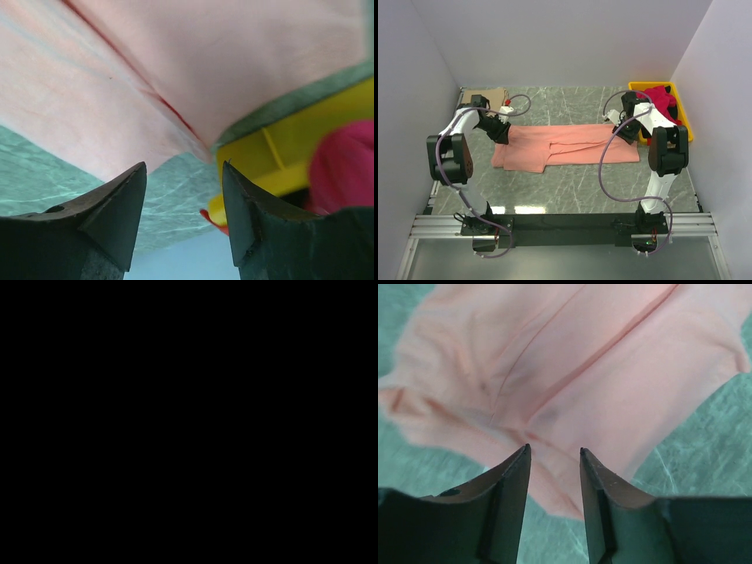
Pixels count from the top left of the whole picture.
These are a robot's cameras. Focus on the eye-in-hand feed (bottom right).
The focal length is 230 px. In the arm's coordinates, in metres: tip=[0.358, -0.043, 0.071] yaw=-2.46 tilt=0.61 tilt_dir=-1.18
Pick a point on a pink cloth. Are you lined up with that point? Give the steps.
Pink cloth: pixel (611, 371)
Where the gripper would land, going straight down: (544, 424)
Gap right in the picture: about 0.063 m
Gap up in the picture: about 0.048 m
Picture right, in the arm's axes = (cos(yaw), sin(yaw)) = (cos(-2.46), sin(-2.46)) = (-0.777, -0.630)
Picture up, in the arm's axes = (-sin(yaw), cos(yaw)) = (0.630, -0.777)
Move = gap right * picture right + gap up * picture up = 0.063 * (-0.777, -0.630) + 0.048 * (0.630, -0.777) = (-0.019, -0.077) m
Target = tip + move = (0.358, -0.043) + (-0.019, -0.077) = (0.339, -0.120) m
Length of the move = sqrt((-0.019)^2 + (-0.077)^2) = 0.079 m
Lined up (within 0.02 m)? 0.079 >= 0.02, so no
